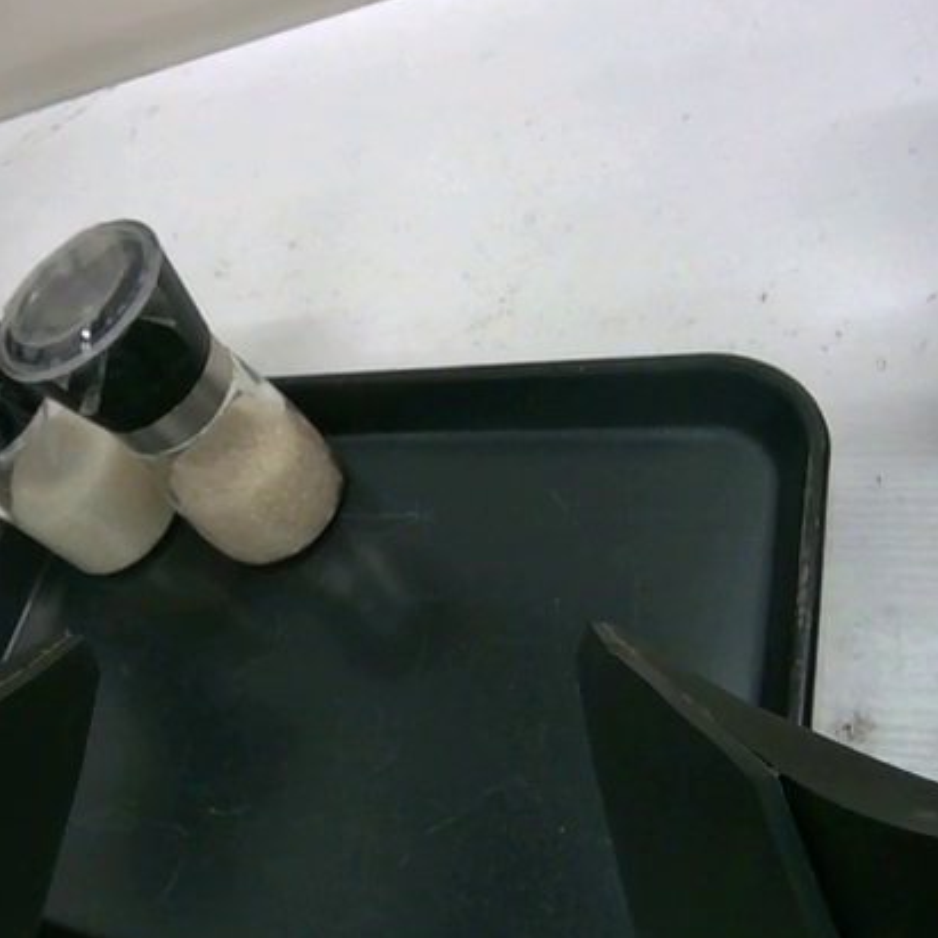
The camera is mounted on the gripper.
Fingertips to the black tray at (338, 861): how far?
16.5 cm
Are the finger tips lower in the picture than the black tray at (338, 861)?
No
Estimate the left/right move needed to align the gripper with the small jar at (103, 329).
Left by 7.0 cm
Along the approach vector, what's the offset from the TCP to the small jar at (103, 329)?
13.3 cm
